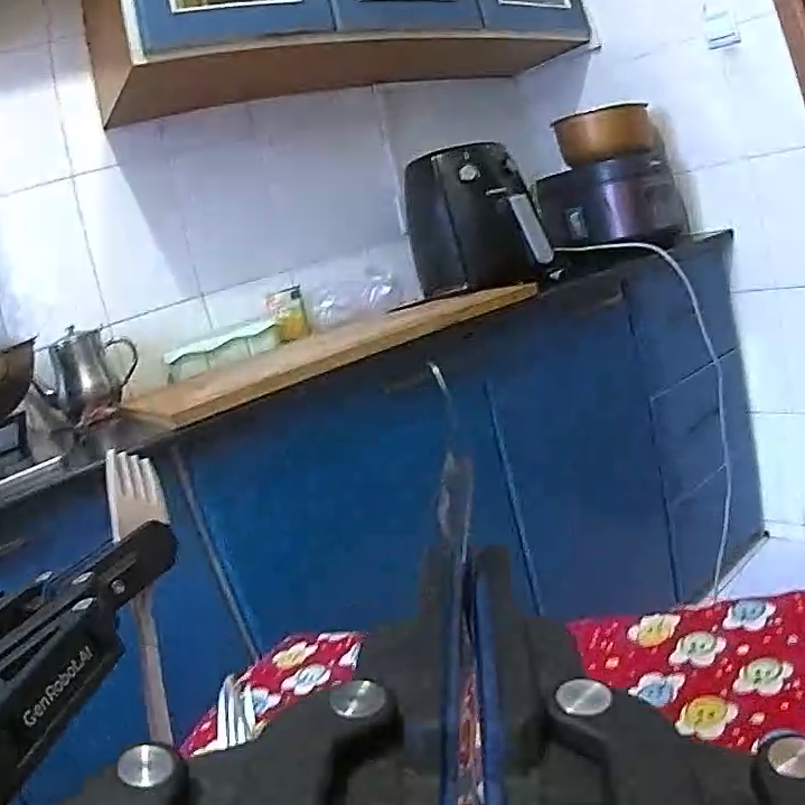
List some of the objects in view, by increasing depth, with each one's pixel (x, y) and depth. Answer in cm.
silver fork: [136, 498], 24.0 cm
silver kettle: [86, 386], 103.9 cm
wooden door: [571, 409], 116.7 cm
black air fryer: [473, 222], 126.1 cm
gold pot: [619, 129], 137.6 cm

